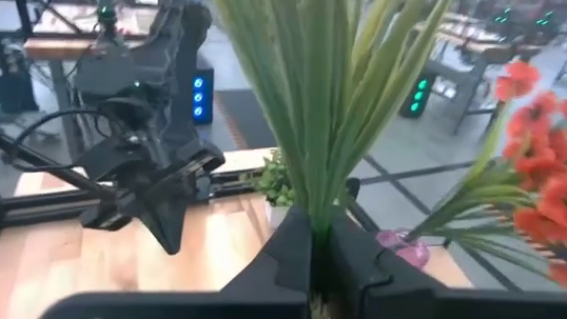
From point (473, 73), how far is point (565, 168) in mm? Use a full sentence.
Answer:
The estimated distance from point (565, 168) to point (473, 73) is 3426 mm.
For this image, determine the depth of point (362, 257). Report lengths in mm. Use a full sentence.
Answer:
From the viewpoint of this photo, point (362, 257) is 70 mm away.
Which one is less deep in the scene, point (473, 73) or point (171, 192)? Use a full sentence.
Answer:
The nearer to the camera, of point (473, 73) and point (171, 192), is point (171, 192).
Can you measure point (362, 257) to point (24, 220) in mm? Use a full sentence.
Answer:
The direct distance between point (362, 257) and point (24, 220) works out to 782 mm.
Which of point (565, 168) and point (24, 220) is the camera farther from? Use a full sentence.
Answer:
Of point (565, 168) and point (24, 220), the one sitting further away is point (24, 220).
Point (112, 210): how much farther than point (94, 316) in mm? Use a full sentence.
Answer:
Relative to point (94, 316), point (112, 210) is further back by 376 mm.
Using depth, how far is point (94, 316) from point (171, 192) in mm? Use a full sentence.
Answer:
Measured in 3D, the distance from point (94, 316) to point (171, 192) is 375 mm.
